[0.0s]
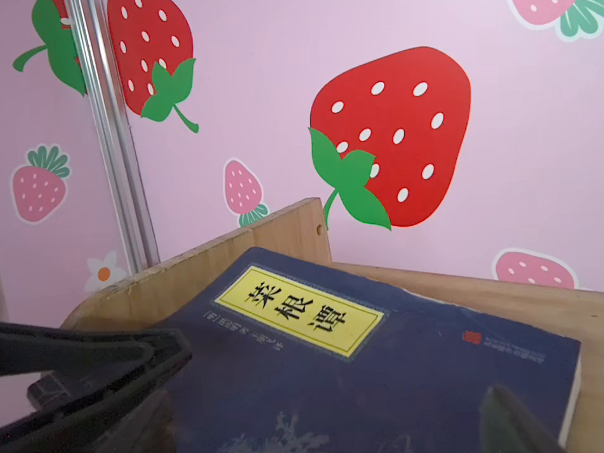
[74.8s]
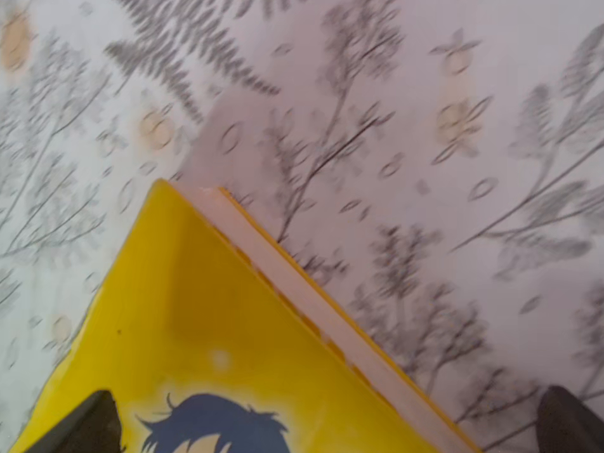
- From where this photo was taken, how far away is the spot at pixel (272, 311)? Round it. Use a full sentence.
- In this image, the depth of the spot at pixel (272, 311) is roughly 4 inches.
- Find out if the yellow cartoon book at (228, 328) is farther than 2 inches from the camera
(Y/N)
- Y.
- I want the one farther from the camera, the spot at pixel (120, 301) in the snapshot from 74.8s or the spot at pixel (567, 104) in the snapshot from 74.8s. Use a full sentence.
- Of the spot at pixel (120, 301) in the snapshot from 74.8s and the spot at pixel (567, 104) in the snapshot from 74.8s, the one farther from the camera is the spot at pixel (120, 301) in the snapshot from 74.8s.
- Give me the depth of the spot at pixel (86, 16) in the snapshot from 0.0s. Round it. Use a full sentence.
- In camera coordinates, the spot at pixel (86, 16) in the snapshot from 0.0s has a depth of 23 inches.
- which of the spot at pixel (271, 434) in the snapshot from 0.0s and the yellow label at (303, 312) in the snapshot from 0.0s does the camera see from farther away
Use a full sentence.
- Between the spot at pixel (271, 434) in the snapshot from 0.0s and the yellow label at (303, 312) in the snapshot from 0.0s, the one lying at greater depth is the yellow label at (303, 312) in the snapshot from 0.0s.
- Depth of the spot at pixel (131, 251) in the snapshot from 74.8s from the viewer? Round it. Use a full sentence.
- The spot at pixel (131, 251) in the snapshot from 74.8s has a depth from the camera of 5 inches.
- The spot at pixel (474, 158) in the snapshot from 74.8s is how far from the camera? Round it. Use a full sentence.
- The camera depth at the spot at pixel (474, 158) in the snapshot from 74.8s is 4 inches.
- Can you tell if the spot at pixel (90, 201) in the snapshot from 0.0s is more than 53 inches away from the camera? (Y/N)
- N.
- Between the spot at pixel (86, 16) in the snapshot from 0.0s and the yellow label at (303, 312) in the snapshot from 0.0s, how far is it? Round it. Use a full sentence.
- The segment joining the yellow label at (303, 312) in the snapshot from 0.0s and the spot at pixel (86, 16) in the snapshot from 0.0s has a length of 23 inches.
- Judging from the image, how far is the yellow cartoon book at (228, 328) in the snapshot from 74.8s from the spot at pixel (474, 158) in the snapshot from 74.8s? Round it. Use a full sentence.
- The actual distance between the yellow cartoon book at (228, 328) in the snapshot from 74.8s and the spot at pixel (474, 158) in the snapshot from 74.8s is close to 3 inches.
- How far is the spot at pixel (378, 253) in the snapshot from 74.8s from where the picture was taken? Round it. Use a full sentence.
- The distance from the camera to the spot at pixel (378, 253) in the snapshot from 74.8s is 5 inches.
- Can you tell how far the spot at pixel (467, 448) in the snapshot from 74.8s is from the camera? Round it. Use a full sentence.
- The z-distance from the camera to the spot at pixel (467, 448) in the snapshot from 74.8s is 4 inches.
